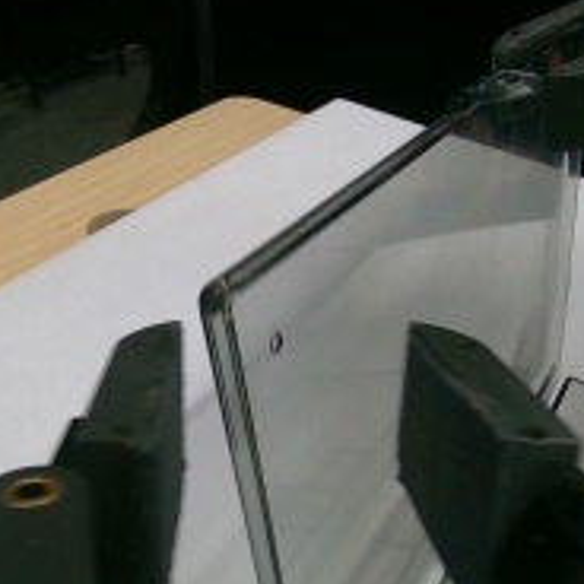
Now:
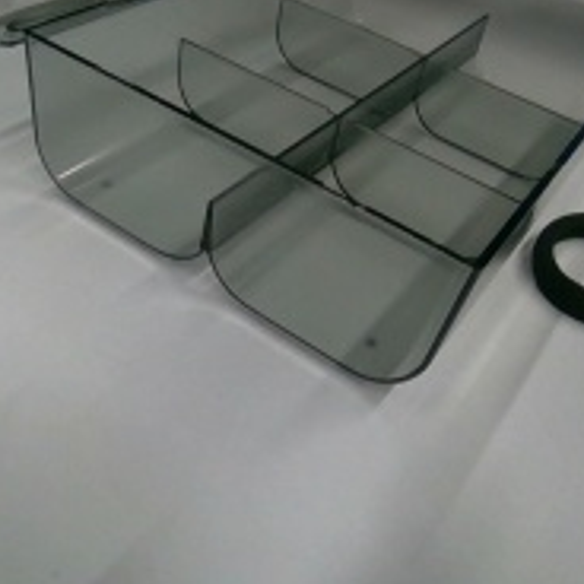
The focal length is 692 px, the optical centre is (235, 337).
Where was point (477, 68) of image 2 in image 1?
out of view
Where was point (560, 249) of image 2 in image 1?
out of view
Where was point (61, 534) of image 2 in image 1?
out of view
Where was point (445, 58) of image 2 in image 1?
out of view
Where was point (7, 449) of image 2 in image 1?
out of view
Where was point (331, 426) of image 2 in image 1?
out of view
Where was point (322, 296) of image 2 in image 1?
out of view
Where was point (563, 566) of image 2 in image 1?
out of view
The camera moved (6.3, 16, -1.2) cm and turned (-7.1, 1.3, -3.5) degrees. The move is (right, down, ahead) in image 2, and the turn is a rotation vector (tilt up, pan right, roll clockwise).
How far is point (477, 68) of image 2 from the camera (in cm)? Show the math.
Same point in image 1: out of view, so can't triangulate
Depth ≈ 28.0 cm
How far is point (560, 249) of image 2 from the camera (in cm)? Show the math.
Same point in image 1: out of view, so can't triangulate
Depth ≈ 21.3 cm
